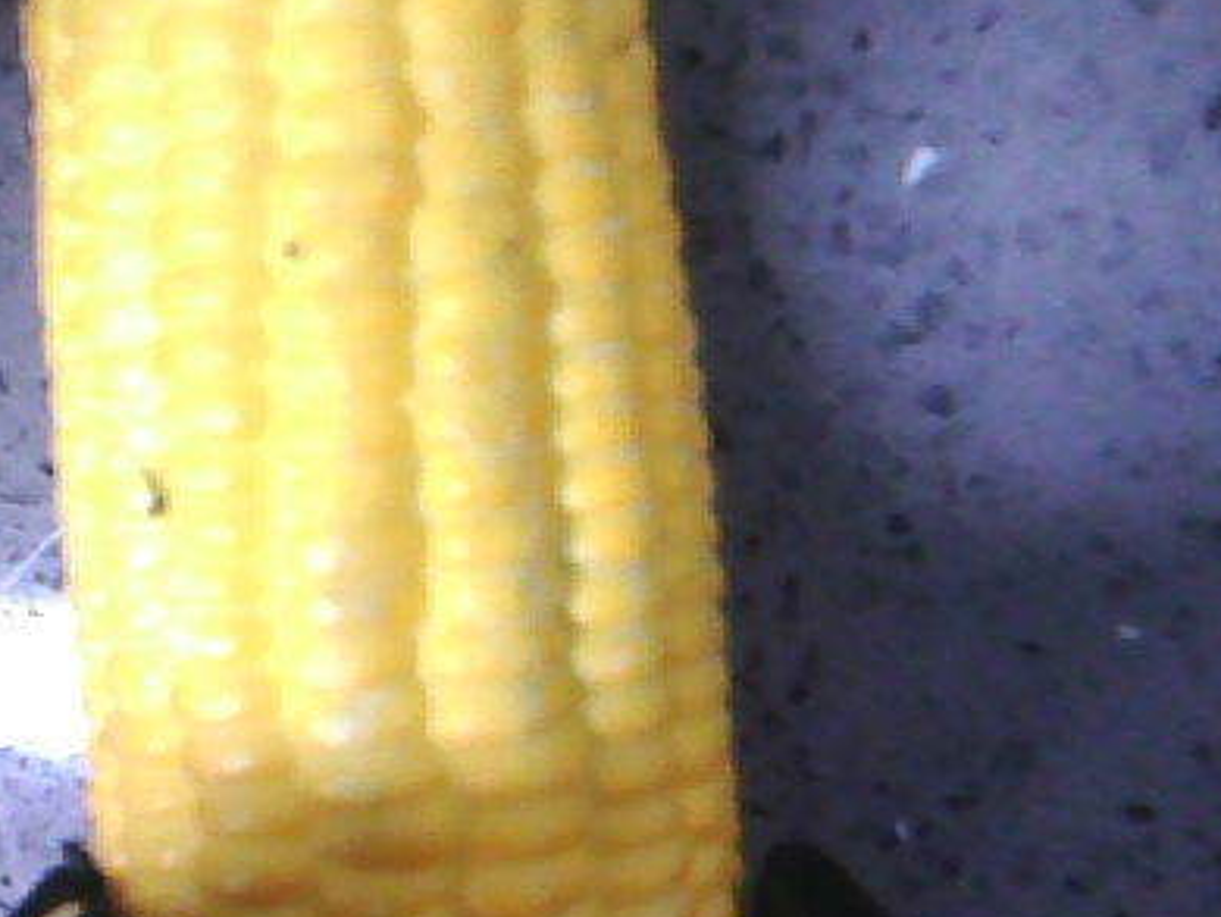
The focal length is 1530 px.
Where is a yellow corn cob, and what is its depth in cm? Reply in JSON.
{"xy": [389, 483], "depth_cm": 9.8}
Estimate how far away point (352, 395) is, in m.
0.098
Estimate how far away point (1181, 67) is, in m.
0.130
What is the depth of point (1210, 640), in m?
0.134
